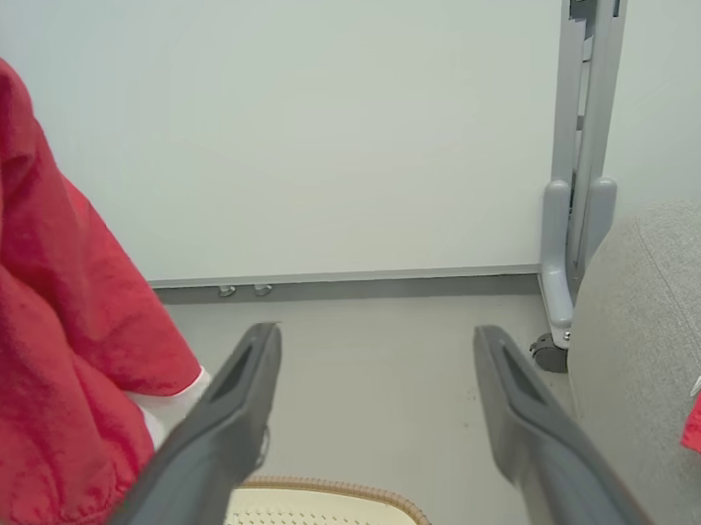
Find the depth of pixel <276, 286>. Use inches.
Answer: 43.1
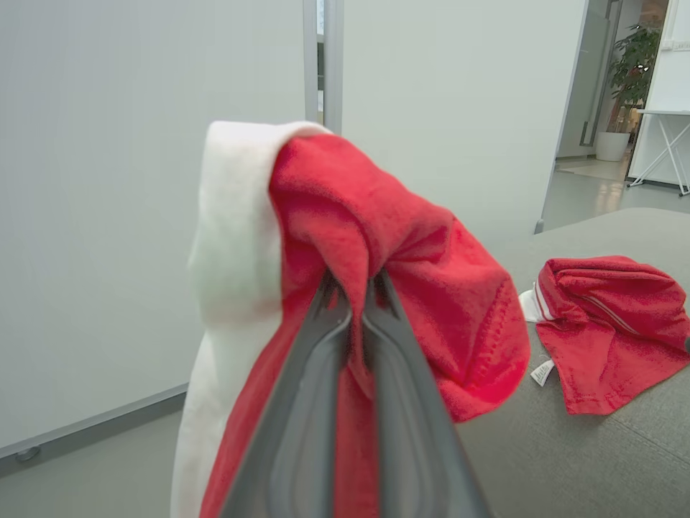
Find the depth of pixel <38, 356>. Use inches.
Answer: 22.2
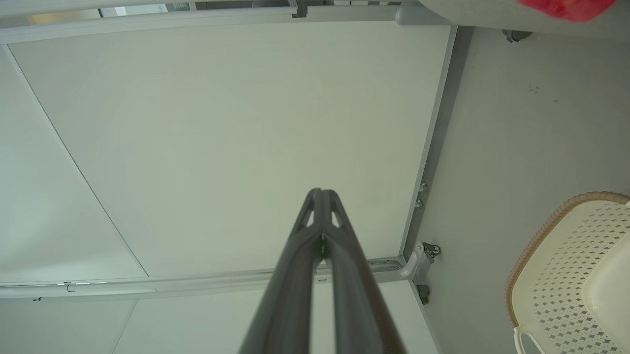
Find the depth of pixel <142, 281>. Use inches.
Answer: 42.5
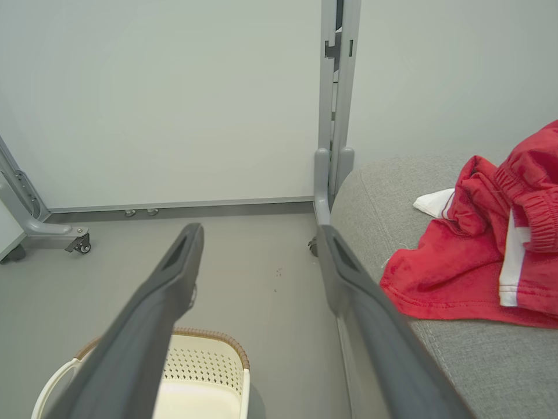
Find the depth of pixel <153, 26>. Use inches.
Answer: 24.8
